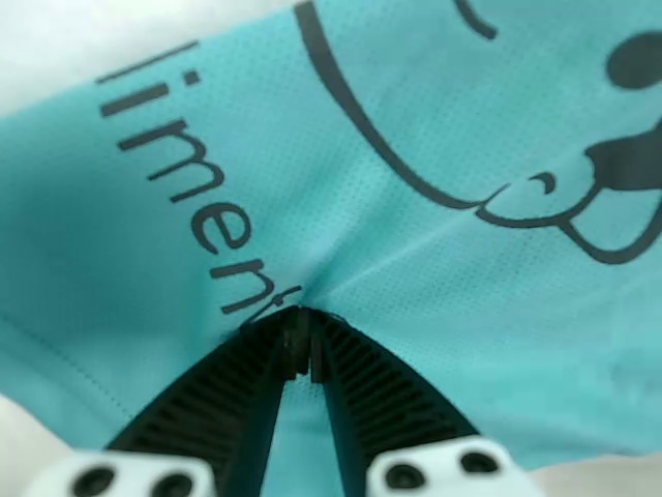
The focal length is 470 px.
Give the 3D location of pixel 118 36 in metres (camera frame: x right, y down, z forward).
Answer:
(-0.045, -0.045, 0.100)

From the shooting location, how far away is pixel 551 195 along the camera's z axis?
0.114 metres

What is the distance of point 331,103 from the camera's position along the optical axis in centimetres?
9.9

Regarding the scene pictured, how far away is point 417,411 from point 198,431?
4.0 centimetres

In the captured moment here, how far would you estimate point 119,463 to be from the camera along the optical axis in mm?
72

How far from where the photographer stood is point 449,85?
0.100 metres

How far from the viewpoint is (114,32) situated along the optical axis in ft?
0.327

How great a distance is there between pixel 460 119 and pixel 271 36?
0.044 meters

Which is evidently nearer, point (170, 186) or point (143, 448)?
point (143, 448)

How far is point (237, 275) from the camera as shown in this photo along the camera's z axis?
120 millimetres

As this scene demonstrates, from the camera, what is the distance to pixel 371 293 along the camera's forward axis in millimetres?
126

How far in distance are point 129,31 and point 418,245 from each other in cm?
8.2

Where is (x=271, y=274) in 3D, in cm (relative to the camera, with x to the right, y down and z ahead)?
(-1.5, 0.7, 12.0)

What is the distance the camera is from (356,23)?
0.297ft

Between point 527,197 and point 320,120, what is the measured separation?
5.4 centimetres

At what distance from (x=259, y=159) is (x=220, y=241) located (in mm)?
24

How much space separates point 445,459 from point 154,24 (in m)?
0.101

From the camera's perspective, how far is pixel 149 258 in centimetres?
11.6

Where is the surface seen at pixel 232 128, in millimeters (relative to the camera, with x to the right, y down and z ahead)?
(-21, -26, 100)

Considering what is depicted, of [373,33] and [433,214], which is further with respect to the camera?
[433,214]

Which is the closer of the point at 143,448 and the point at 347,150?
the point at 143,448
